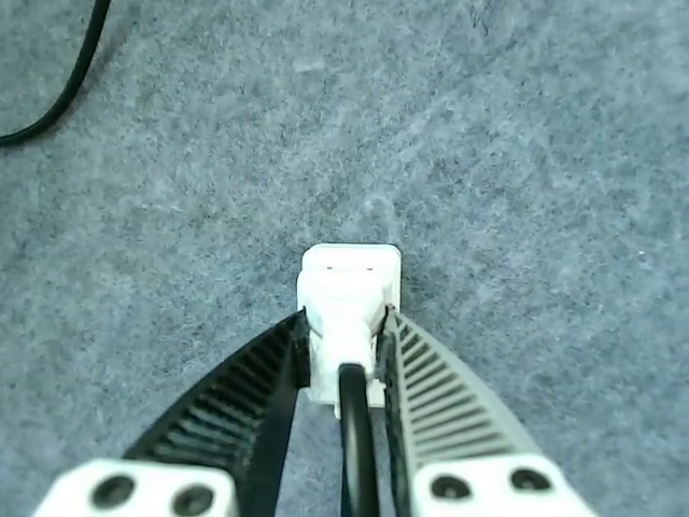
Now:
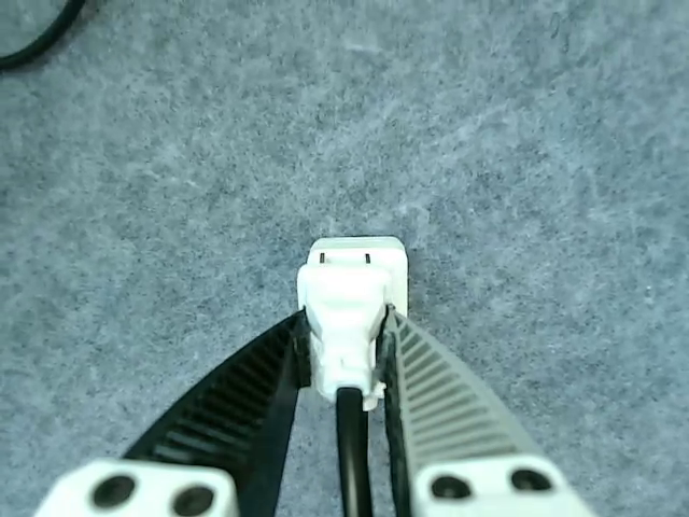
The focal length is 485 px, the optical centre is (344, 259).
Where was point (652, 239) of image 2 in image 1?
[630, 200]
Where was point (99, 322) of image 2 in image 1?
[104, 361]
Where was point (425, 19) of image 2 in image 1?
[362, 37]
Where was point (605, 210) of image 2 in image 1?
[570, 178]
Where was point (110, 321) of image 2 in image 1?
[113, 358]
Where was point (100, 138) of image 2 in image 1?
[101, 185]
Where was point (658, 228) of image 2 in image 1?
[632, 188]
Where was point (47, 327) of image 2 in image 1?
[58, 372]
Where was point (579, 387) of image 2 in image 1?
[598, 378]
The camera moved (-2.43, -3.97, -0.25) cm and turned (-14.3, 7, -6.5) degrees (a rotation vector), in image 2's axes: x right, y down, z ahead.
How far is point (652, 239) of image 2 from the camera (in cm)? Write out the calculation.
Match in image 1: (630, 200)
Lens distortion: small
With the camera's turn undone = (630, 200) rotated by (14.3, -7, 6.5) degrees = (579, 109)
Shift in y = 109 - 239 = -130 px
Pixels from centre = 109 - 259 = -150 px
Depth = (focal length * move down - pixels from centre * move ahead) / shift = (485 * (-3.97) - (-150) * (-0.25)) / (-130) = (-1925.45 - 37.5) / (-130) = -1962.95 / (-130) = 15.1 cm
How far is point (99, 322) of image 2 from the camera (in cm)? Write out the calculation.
Match in image 1: (104, 361)
Lens distortion: small
With the camera's turn undone = (104, 361) rotated by (14.3, -7, 6.5) degrees = (25, 209)
Shift in y = 209 - 322 = -113 px
Pixels from centre = 209 - 259 = -50 px
Depth = (focal length * move down - pixels from centre * move ahead) / shift = (485 * (-3.97) - (-50) * (-0.25)) / (-113) = (-1925.45 - 12.5) / (-113) = -1937.95 / (-113) = 17.2 cm
